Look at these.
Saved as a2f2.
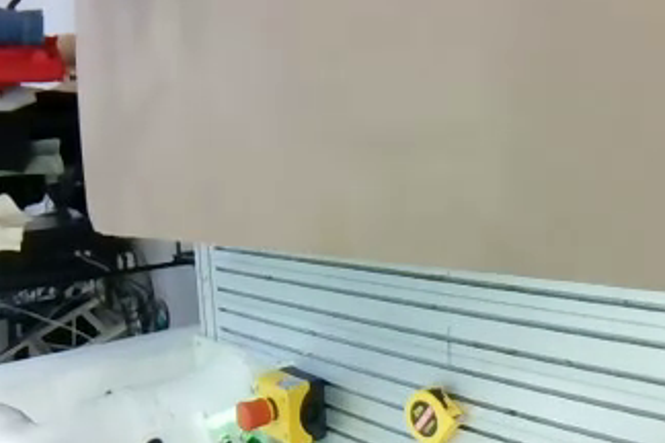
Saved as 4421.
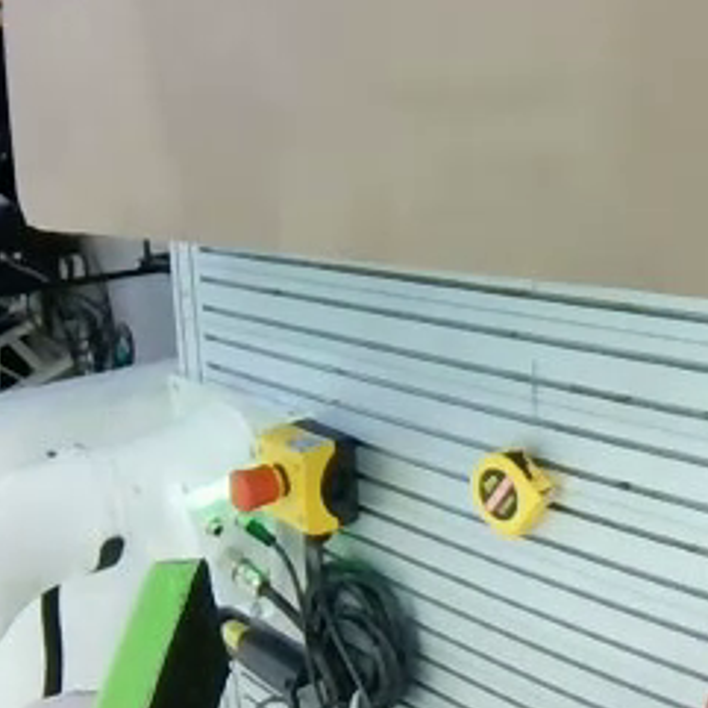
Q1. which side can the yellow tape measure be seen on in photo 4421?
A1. right

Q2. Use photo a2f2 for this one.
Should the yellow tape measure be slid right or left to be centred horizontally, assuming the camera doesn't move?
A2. left

